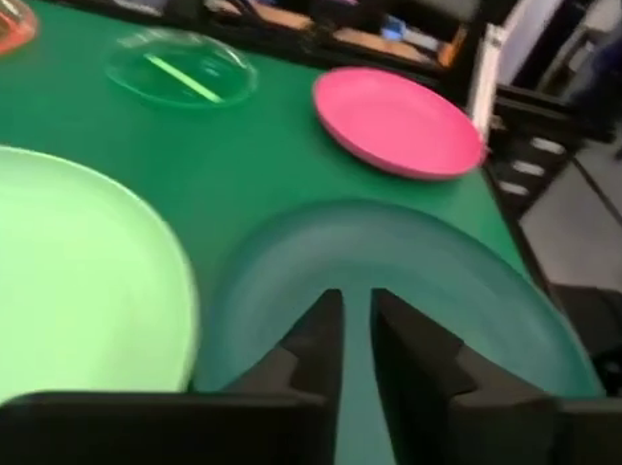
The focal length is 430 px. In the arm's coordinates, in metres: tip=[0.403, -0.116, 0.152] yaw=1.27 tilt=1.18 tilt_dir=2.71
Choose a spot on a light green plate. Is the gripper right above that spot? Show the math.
Light green plate: pixel (20, 293)
Spot straight below the gripper: below the picture
Gap right in the picture ~ -0.131 m
Gap up in the picture ~ 0.074 m
Picture right, in the arm's axes = (cos(yaw), sin(yaw)) = (cos(1.27), sin(1.27)) = (0.296, 0.955)
Picture up, in the arm's axes = (-sin(yaw), cos(yaw)) = (-0.955, 0.296)
Move = gap right * picture right + gap up * picture up = -0.131 * (0.296, 0.955) + 0.074 * (-0.955, 0.296) = (-0.109, -0.103) m
New position = tip + move = (0.403, -0.116) + (-0.109, -0.103) = (0.294, -0.219) m
Distance to move = sqrt((-0.109)**2 + (-0.103)**2) = 0.150 m
Lined up (within 0.02 m)? 0.150 >= 0.02, so no
